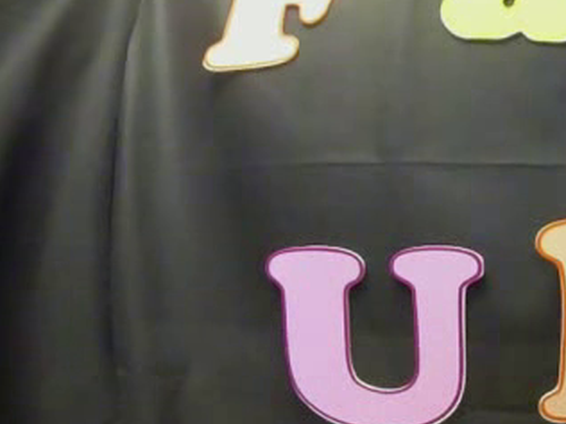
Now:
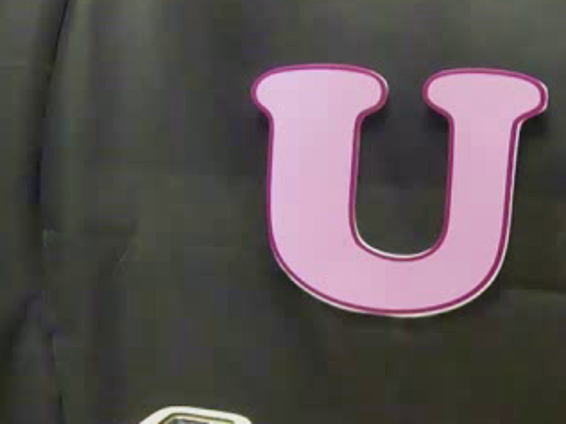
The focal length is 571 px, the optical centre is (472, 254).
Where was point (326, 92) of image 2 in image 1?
[319, 269]
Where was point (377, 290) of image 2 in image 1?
[372, 415]
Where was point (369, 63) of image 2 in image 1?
[348, 244]
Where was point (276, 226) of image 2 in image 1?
[294, 369]
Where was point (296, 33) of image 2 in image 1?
[291, 220]
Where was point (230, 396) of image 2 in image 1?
out of view
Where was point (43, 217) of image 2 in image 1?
[117, 356]
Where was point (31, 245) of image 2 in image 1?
[109, 378]
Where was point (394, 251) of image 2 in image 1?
[382, 386]
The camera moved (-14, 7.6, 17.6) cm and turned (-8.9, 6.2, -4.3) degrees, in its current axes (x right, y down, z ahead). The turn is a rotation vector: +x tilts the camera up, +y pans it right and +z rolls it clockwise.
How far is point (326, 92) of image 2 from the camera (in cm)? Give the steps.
Same point in image 1: (319, 269)
Lens distortion: too large to triangulate
Depth ≈ 56.9 cm
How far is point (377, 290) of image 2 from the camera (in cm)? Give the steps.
Same point in image 1: (372, 415)
Lens distortion: too large to triangulate
Depth ≈ 60.7 cm
